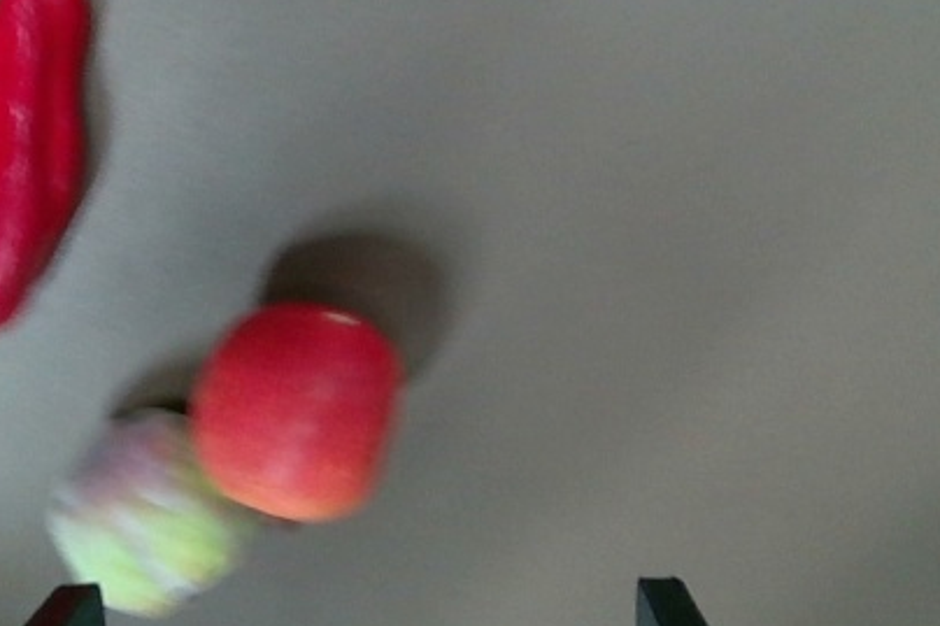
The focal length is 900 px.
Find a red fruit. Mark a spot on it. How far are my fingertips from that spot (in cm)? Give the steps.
Where the fingertips would meet: at (371, 596), depth ≈ 16.4 cm
Red fruit: at (298, 387), depth ≈ 30.3 cm
Forward = object depth - fingertip depth = 30.3 - 16.4 = 13.9 cm
Right of the fingertips ≈ -3.4 cm
Down from the fingertips ≈ -2.0 cm
Total distance = √(forward² + right² + down²) = √(13.9² + (-3.4)² + (-2.0)²) = 14.4 cm
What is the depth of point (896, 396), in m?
0.37
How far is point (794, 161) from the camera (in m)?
0.32
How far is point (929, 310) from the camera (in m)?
0.35
